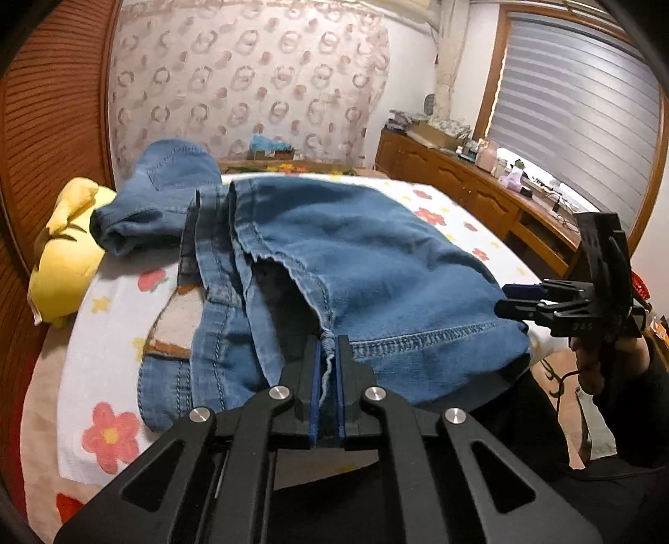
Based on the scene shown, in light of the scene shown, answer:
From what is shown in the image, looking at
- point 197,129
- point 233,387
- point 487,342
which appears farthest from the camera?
point 197,129

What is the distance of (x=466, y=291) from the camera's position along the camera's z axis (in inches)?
7.29

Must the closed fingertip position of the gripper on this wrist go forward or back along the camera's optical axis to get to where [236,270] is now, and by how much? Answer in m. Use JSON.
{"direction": "forward", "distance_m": 0.054}

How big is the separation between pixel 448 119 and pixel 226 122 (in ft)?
5.907

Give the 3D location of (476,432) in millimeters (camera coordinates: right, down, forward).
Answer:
(42, 43, 56)

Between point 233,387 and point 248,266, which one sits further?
point 248,266

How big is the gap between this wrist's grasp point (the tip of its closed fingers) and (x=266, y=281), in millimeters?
66

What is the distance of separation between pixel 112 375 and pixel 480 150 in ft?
6.945

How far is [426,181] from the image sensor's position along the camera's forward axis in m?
1.725

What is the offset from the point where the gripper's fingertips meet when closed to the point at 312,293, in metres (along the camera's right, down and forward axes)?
(-0.007, -0.029, 0.006)

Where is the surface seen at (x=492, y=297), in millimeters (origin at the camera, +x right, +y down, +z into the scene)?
(141, 12, 191)

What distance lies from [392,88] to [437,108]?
444 mm

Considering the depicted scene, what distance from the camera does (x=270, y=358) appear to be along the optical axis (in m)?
0.135

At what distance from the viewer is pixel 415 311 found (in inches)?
6.17

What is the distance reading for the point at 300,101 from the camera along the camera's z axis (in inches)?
66.17

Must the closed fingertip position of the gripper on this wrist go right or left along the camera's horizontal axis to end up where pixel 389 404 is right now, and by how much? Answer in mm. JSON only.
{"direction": "right", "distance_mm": 19}

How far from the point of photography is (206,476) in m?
0.048

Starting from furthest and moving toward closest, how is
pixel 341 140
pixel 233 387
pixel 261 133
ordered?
pixel 341 140 → pixel 261 133 → pixel 233 387

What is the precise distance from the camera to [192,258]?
0.645 ft

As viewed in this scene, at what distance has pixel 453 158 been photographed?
1501 millimetres

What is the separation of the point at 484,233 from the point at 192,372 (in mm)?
535

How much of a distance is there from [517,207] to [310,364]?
1.513 m

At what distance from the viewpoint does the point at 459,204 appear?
147.8 centimetres

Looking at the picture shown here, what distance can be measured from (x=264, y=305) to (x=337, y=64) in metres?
2.220

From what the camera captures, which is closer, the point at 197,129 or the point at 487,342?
the point at 487,342

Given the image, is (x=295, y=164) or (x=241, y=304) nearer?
(x=241, y=304)

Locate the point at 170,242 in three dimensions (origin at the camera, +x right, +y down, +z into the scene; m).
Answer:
(-0.172, -0.044, 0.246)
